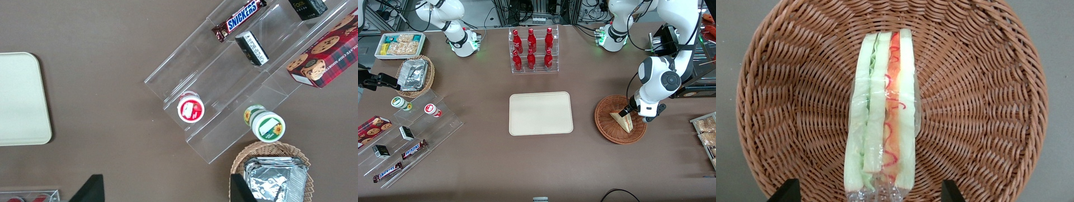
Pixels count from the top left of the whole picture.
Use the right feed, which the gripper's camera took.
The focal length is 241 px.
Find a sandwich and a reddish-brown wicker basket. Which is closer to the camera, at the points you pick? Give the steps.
Sandwich: at (882, 115), depth ≈ 17.8 cm
Reddish-brown wicker basket: at (777, 84), depth ≈ 24.6 cm
Comparison: 17.8 < 24.6
Answer: sandwich
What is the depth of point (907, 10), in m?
0.245
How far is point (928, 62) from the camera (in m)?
0.255
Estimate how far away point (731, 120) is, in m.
0.283
